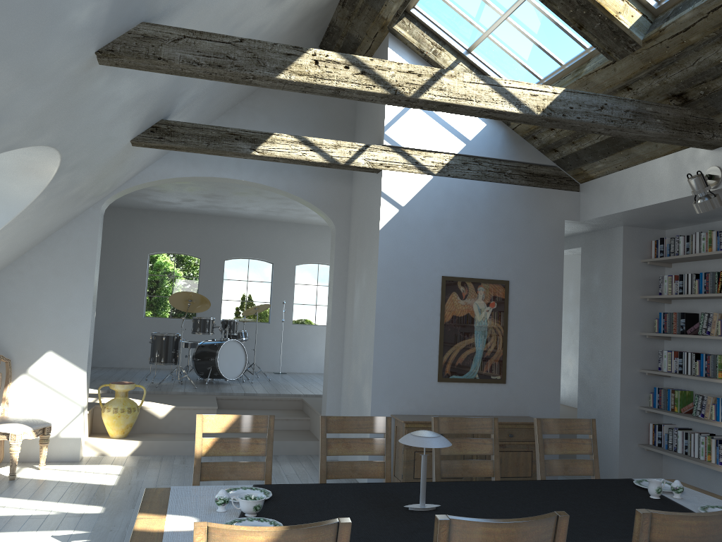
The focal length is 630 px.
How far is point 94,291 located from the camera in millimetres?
6696

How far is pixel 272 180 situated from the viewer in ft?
23.5

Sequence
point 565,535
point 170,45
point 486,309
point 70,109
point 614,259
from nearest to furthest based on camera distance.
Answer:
point 565,535 → point 170,45 → point 70,109 → point 486,309 → point 614,259

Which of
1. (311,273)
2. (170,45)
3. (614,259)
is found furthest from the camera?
(311,273)

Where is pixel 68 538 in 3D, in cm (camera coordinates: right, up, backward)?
(-203, -185, -433)

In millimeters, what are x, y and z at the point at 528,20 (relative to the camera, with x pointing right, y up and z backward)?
(1456, 2179, -5436)

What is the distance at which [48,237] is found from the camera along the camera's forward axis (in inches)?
257

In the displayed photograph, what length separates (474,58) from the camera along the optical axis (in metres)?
6.31

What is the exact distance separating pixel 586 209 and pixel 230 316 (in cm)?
753

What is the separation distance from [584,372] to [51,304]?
594cm

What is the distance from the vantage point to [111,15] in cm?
344

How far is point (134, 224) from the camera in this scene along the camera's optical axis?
1166 cm

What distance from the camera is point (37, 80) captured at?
3502mm

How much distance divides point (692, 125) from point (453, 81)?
1944 millimetres

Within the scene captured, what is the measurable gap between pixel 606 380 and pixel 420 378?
2272 millimetres

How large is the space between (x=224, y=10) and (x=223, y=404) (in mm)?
5469

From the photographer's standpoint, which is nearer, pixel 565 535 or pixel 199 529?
pixel 199 529

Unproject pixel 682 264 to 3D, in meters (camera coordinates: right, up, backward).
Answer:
(3.43, 0.07, -6.66)

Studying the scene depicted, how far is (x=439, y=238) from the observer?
20.5 feet

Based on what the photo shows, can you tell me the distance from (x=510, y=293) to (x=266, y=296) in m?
6.79

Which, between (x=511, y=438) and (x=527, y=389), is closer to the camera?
(x=511, y=438)

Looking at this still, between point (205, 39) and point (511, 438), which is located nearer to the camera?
point (205, 39)

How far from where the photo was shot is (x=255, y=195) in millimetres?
9715
